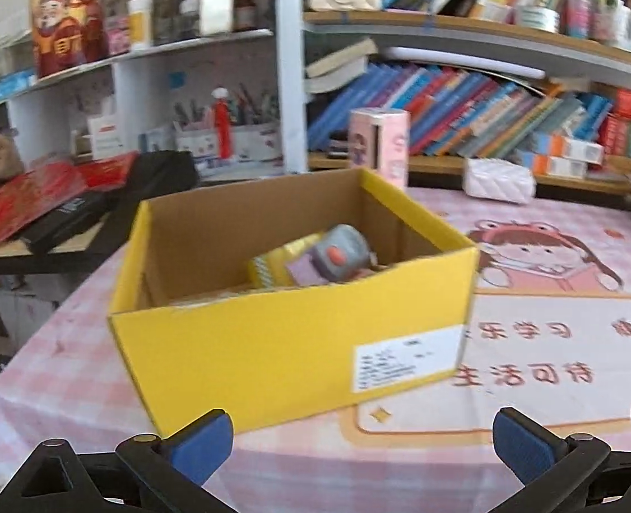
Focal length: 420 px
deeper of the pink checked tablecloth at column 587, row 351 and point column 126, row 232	Point column 126, row 232
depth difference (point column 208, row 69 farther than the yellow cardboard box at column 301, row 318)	76 cm
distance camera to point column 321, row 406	29 cm
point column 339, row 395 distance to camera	29 cm
